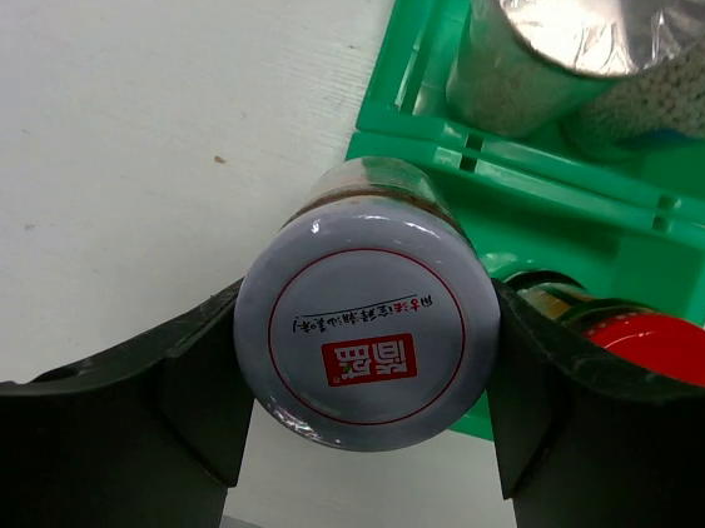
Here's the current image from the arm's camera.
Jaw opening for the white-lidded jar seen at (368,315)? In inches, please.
2.3 inches wide.

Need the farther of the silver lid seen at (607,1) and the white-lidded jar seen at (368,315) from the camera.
The silver lid is deeper.

